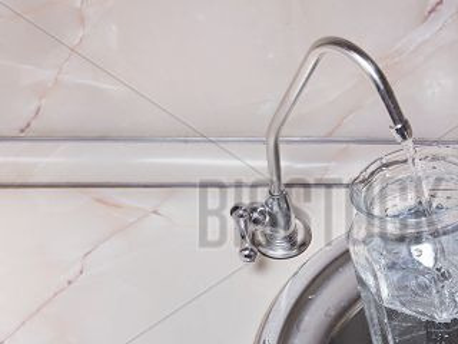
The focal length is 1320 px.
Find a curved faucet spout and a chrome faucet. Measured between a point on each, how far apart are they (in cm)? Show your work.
Curved faucet spout: at (301, 83), depth ≈ 102.1 cm
Chrome faucet: at (276, 207), depth ≈ 114.0 cm
Offset in the image plane ≈ 9.6 cm
Depth offset = 114.0 − 102.1 = 11.9 cm
Distance = √(offset in the image plane² + depth offset²) = √(9.6² + 11.9²) = 15.3 cm
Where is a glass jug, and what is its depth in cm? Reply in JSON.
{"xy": [441, 290], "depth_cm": 105.3}
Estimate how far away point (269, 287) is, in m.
1.163
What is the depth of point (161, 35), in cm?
118.5
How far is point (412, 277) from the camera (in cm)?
104.9
